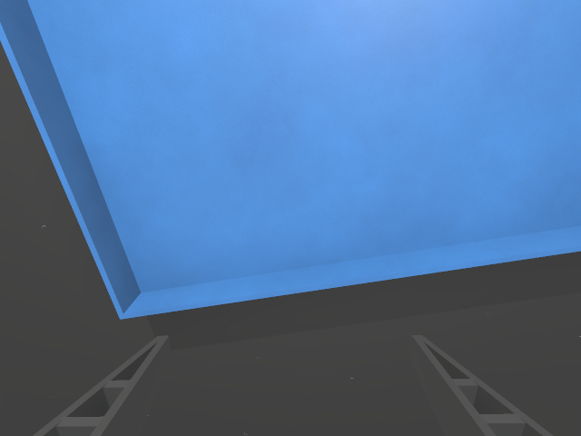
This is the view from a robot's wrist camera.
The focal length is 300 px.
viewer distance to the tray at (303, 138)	17 centimetres
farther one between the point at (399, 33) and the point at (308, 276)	the point at (308, 276)
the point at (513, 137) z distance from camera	17 centimetres
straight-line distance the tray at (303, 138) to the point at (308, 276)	8 centimetres
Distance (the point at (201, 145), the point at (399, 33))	12 centimetres
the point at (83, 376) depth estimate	23 centimetres
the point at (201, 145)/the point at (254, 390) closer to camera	the point at (201, 145)
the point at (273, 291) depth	18 centimetres
